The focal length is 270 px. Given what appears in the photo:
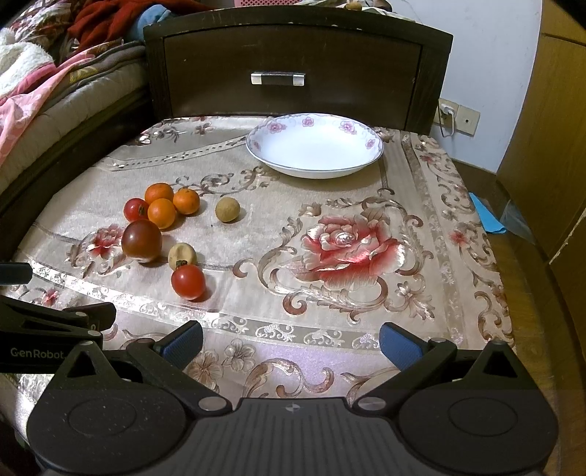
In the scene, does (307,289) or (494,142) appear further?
(494,142)

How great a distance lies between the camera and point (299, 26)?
30.9 cm

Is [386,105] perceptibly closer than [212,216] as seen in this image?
No

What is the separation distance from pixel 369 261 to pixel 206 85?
0.428 meters

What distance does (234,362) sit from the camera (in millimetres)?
181

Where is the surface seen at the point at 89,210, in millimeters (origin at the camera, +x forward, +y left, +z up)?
(284, 273, 65)

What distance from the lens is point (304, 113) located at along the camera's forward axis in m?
0.389

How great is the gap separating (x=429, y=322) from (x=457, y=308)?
3.3 cm

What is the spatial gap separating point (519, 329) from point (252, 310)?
2.050ft

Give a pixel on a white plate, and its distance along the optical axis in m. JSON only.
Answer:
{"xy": [315, 172], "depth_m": 0.279}

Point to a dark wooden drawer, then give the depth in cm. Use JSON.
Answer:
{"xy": [293, 78], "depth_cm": 36.7}

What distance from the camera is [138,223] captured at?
0.220m

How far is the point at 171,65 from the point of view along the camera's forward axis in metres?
0.376

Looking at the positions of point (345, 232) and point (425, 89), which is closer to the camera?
point (345, 232)

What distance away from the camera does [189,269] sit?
0.206 m

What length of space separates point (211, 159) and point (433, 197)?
0.308 metres

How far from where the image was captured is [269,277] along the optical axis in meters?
0.229

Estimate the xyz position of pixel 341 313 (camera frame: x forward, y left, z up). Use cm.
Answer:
(20.6, -3.7, -4.2)

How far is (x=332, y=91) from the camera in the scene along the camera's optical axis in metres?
0.388
